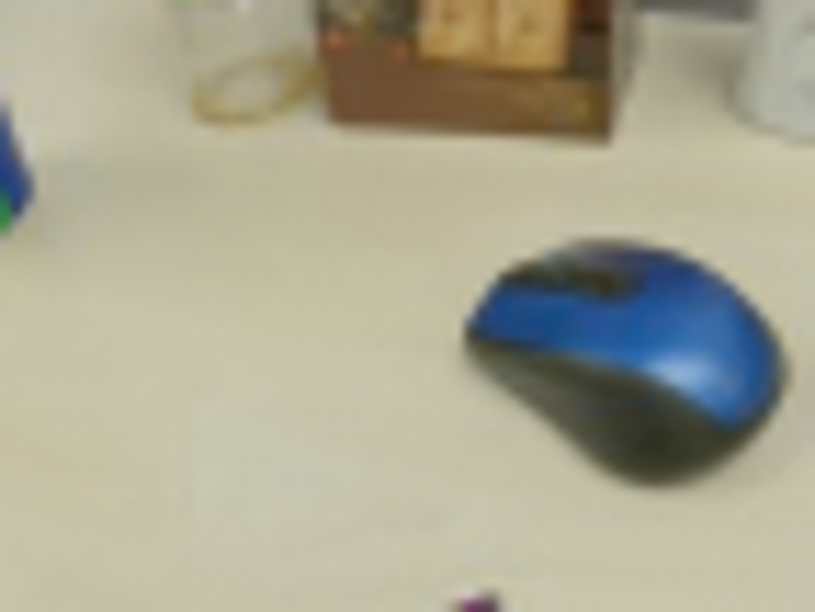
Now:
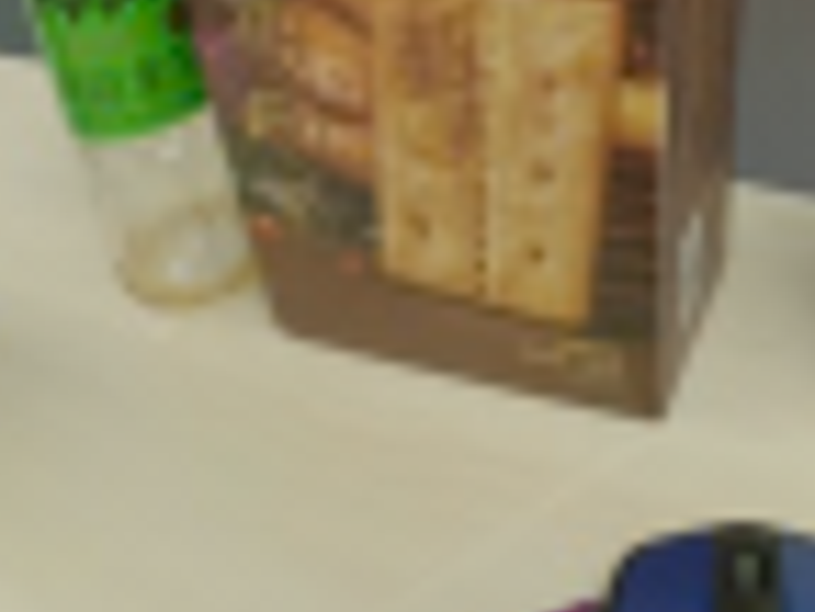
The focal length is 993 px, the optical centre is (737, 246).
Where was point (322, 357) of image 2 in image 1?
[364, 137]
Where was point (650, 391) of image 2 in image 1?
[603, 119]
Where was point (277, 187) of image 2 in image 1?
[347, 6]
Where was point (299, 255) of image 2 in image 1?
[359, 54]
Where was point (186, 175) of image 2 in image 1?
[258, 25]
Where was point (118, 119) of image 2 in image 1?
out of view
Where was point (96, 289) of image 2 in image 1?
[172, 125]
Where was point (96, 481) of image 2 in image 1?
[212, 229]
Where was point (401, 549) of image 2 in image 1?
[453, 225]
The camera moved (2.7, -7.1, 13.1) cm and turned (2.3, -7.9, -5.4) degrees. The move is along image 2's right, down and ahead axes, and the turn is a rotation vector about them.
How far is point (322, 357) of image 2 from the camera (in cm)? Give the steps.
In image 1: (364, 137)
Lens distortion: too large to triangulate
Depth by eye ≈ 26.2 cm
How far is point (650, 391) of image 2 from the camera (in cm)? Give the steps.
In image 1: (603, 119)
Lens distortion: small
Corrected for the turn = (603, 119) rotated by (-2.3, 7.9, 5.4) degrees = (751, 155)
Disparity in y = 155 − 391 = -236 px
Pixels from centre = 155 − 246 = -91 px
Depth = (focal length × move down − pixels from centre × move ahead) ÷ disparity = (993 × (-7.1) − (-91) × 13.1) ÷ (-236) = (-7050.3 − (-1192.1)) ÷ (-236) = -5858.2 ÷ (-236) = 24.8 cm
